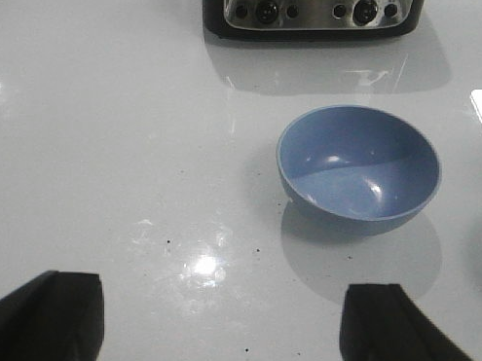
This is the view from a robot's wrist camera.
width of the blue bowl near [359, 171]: 13 centimeters
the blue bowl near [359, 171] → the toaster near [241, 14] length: 25 centimeters
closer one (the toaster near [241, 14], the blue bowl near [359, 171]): The blue bowl
